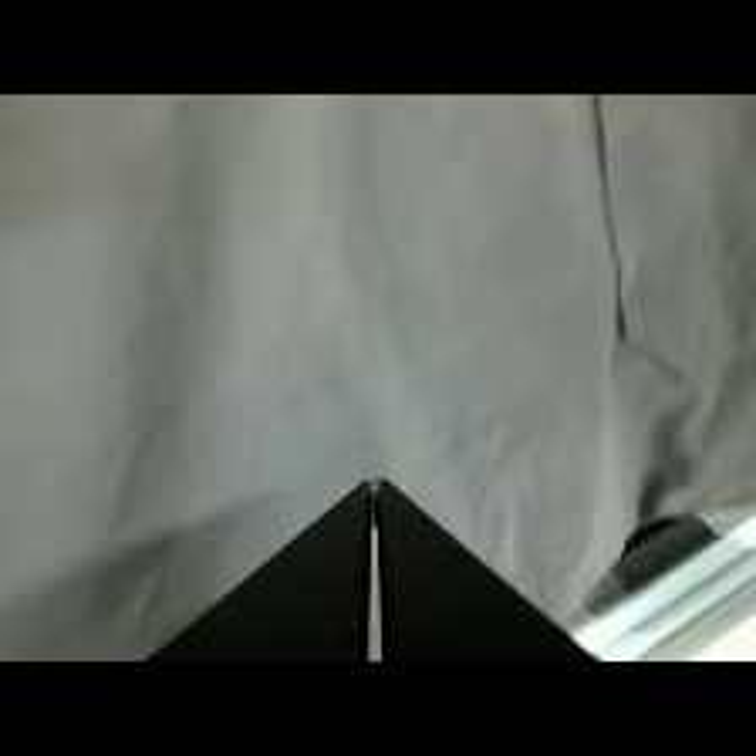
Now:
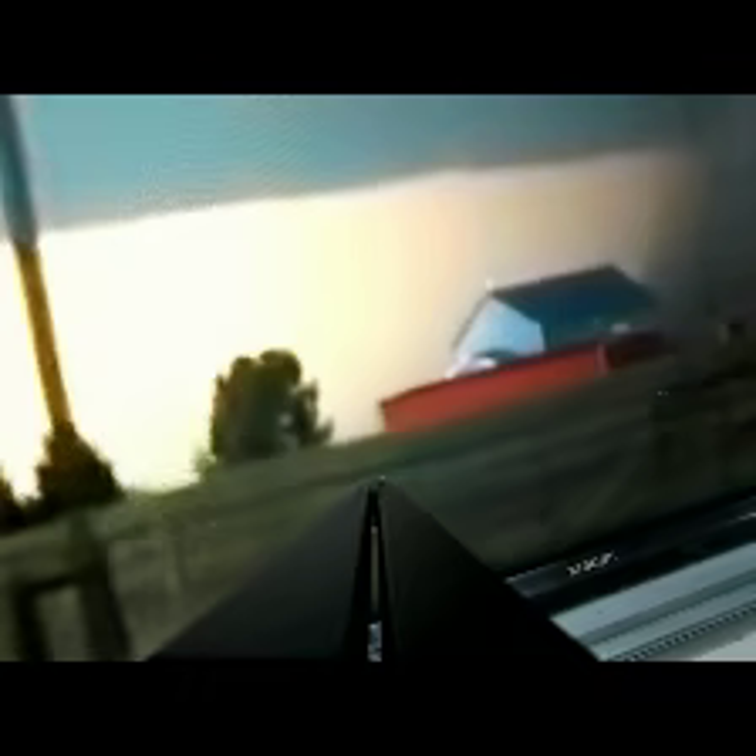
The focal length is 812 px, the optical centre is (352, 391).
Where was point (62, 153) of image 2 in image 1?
out of view
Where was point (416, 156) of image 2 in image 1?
out of view
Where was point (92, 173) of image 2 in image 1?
out of view
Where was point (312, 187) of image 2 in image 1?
out of view
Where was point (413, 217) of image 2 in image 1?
out of view
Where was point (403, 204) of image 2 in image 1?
out of view
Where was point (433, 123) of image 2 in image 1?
out of view
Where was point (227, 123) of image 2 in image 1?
out of view
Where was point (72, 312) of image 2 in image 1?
out of view
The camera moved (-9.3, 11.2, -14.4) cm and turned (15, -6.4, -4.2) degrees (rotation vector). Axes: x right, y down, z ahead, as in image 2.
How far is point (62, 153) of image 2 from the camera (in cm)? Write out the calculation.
Same point in image 1: out of view, so can't triangulate
Depth by eye ≈ 28.3 cm
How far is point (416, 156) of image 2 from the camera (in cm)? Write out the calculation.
Same point in image 1: out of view, so can't triangulate
Depth by eye ≈ 32.8 cm
